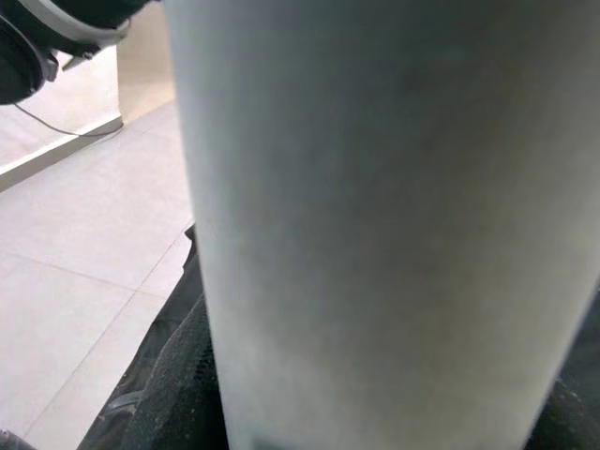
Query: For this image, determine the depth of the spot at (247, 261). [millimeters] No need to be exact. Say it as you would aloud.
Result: fifty-four millimetres
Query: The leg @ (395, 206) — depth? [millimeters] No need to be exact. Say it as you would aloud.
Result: forty-five millimetres
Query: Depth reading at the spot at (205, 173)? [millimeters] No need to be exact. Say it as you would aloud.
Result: fifty-three millimetres
